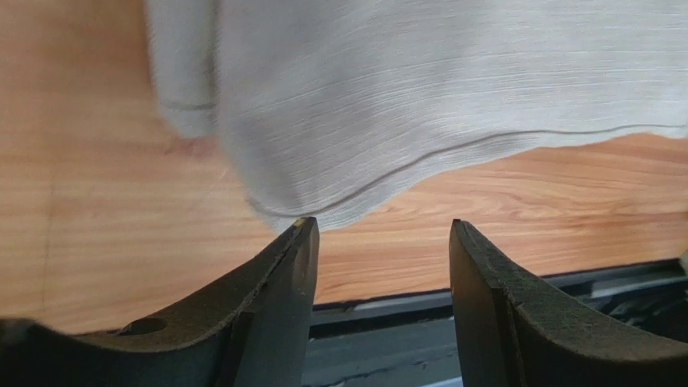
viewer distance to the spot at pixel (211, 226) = 21.0 cm
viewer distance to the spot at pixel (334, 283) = 27.8 cm
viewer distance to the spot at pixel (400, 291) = 31.3 cm
